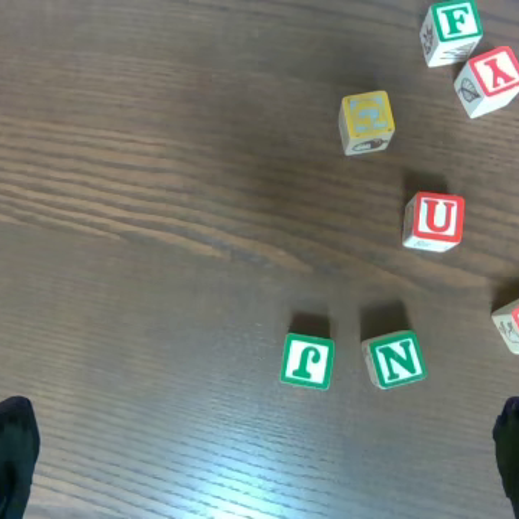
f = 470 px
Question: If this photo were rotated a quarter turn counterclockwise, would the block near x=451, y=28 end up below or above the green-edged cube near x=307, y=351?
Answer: Above.

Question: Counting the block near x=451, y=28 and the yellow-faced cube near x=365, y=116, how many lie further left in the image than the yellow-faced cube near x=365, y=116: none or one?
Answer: None.

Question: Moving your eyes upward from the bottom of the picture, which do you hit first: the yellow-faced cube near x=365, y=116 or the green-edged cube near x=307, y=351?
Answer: The green-edged cube.

